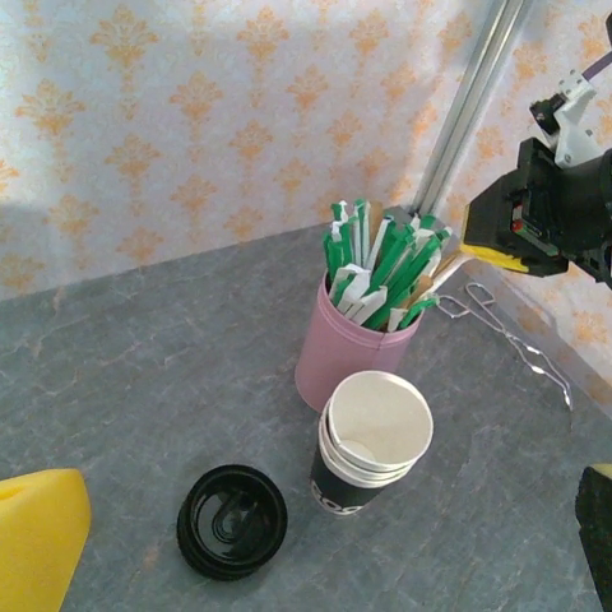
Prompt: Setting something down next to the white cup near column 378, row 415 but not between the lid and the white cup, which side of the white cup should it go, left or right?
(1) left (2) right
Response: 2

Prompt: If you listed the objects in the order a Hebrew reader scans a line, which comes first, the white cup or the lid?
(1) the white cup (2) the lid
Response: 1

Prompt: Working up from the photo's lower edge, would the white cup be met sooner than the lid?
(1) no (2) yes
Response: 1

